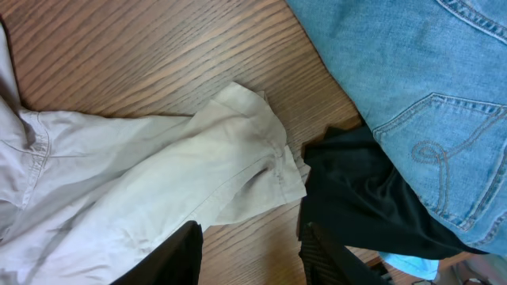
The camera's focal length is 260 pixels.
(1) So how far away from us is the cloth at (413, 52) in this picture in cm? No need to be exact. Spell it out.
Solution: Twenty-four centimetres.
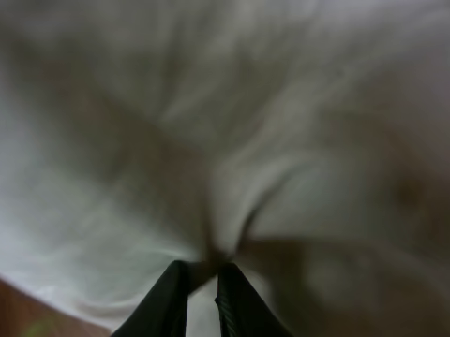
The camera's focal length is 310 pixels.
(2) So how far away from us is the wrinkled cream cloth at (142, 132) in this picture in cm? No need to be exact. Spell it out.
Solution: Nineteen centimetres.
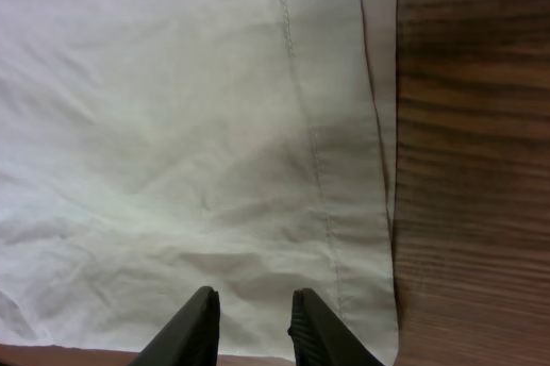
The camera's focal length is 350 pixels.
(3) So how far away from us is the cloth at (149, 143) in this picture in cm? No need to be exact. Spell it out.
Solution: Eighteen centimetres.
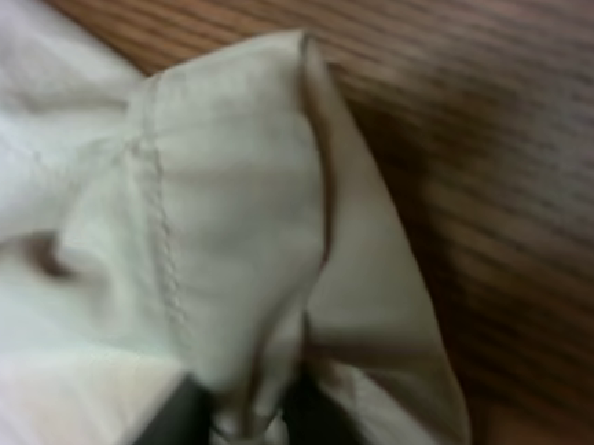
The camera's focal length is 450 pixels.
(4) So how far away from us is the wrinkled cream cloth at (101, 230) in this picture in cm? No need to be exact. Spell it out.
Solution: Twelve centimetres.
